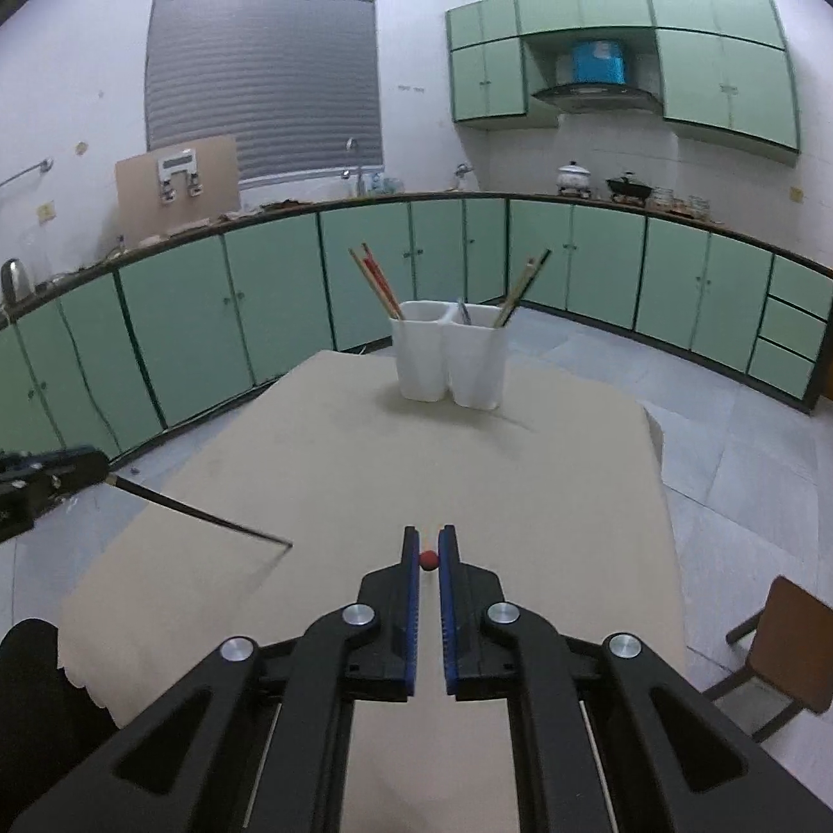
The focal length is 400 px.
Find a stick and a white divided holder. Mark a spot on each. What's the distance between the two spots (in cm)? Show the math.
Stick: pixel (393, 311), depth ≈ 48.8 cm
White divided holder: pixel (414, 336), depth ≈ 48.2 cm
Difference across the image ≈ 4.6 cm
Depth difference = 48.8 − 48.2 = 0.6 cm
Total distance = √(difference across the image² + depth difference²) = √(4.6² + 0.6²) = 4.6 cm
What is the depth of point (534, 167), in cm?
239.5
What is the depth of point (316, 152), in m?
1.746
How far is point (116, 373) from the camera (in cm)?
112.0
